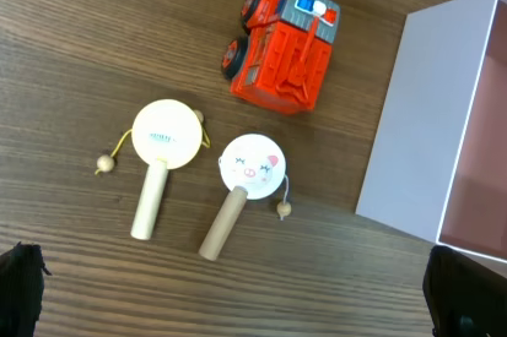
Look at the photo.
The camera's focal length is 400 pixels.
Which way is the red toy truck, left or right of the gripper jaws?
right

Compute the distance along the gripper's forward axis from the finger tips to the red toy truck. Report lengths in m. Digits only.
0.174

